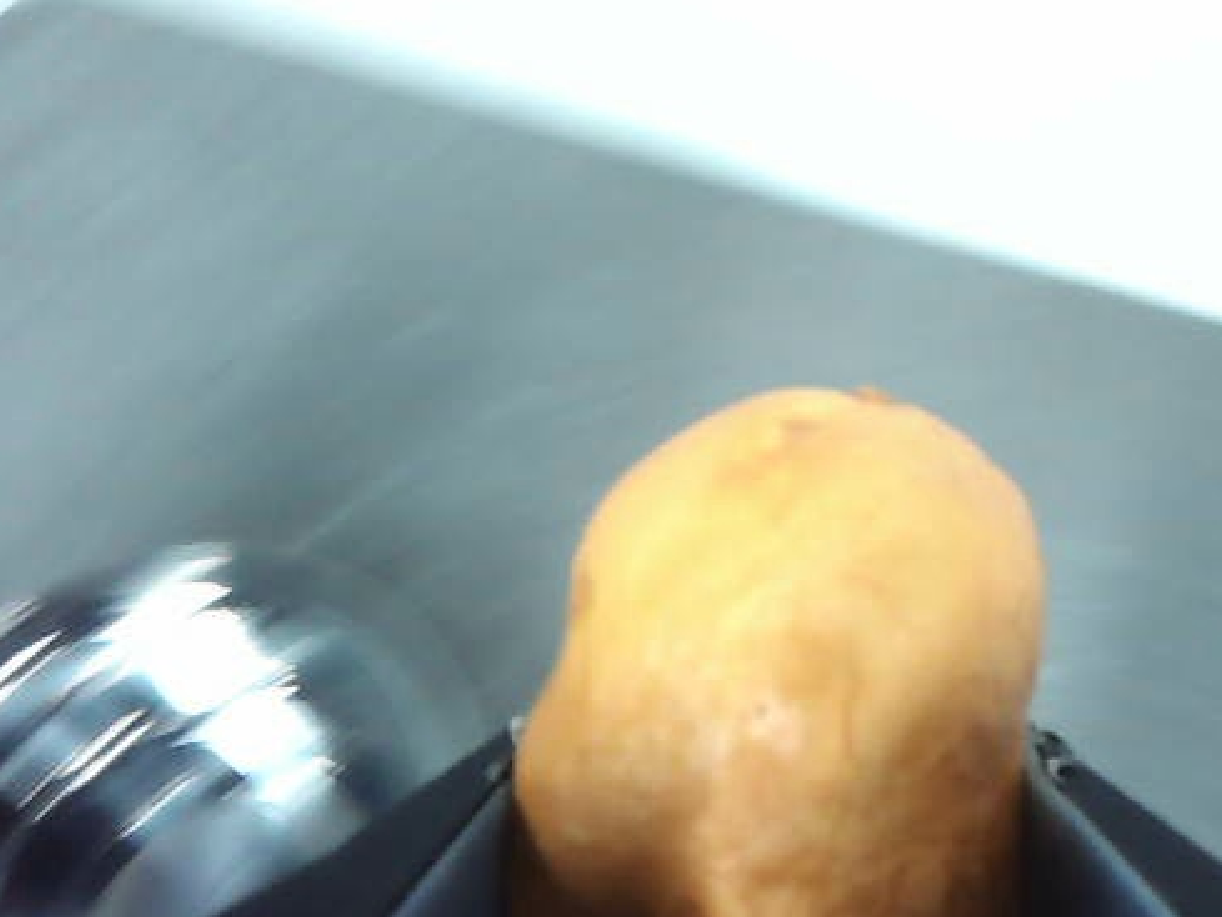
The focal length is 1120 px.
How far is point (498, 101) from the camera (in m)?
0.781
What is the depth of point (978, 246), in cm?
72.2
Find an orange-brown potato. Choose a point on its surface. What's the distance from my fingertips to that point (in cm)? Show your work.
Where the fingertips would meet: pixel (771, 753), depth ≈ 13.4 cm
Orange-brown potato: pixel (770, 753), depth ≈ 9.1 cm
Forward = object depth − fingertip depth = 9.1 − 13.4 = -4.3 cm
Right of the fingertips ≈ 0.0 cm
Down from the fingertips ≈ -0.8 cm
Total distance = √(forward² + right² + down²) = √((-4.3)² + 0.0² + (-0.8)²) = 4.4 cm
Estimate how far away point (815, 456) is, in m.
0.107
